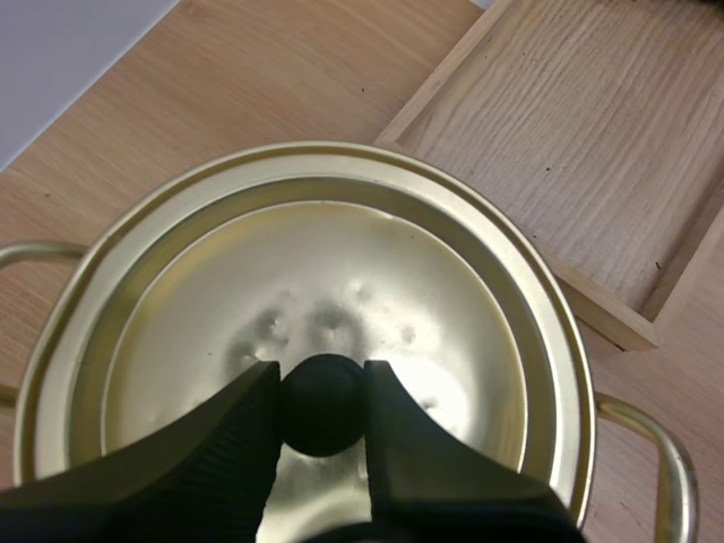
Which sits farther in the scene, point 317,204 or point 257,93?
point 257,93

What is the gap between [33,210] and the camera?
0.713 ft

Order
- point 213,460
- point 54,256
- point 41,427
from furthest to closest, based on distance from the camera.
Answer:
point 54,256 > point 41,427 > point 213,460

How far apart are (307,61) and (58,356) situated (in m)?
0.19

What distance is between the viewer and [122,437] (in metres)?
0.14

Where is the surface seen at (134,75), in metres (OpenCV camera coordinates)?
(-0.128, -0.106, 0.237)

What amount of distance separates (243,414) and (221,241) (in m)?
0.07

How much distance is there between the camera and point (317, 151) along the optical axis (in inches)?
5.97

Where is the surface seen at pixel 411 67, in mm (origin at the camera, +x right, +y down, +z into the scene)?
(23, -115, 247)

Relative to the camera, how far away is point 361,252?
0.485 ft

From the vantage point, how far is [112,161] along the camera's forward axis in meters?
0.23

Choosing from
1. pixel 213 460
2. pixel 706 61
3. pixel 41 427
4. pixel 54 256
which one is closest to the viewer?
pixel 213 460

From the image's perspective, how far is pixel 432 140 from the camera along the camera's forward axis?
227mm

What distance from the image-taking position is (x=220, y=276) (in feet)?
0.47

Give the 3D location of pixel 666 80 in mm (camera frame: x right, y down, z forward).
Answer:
(166, -106, 243)

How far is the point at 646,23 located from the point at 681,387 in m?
0.20

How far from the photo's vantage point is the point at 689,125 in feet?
0.78

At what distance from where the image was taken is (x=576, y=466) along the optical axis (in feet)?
0.44

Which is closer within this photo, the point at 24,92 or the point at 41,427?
the point at 41,427

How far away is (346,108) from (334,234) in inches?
4.63

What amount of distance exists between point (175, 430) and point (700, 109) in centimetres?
29.5

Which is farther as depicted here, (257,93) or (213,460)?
(257,93)

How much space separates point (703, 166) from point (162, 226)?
0.26m
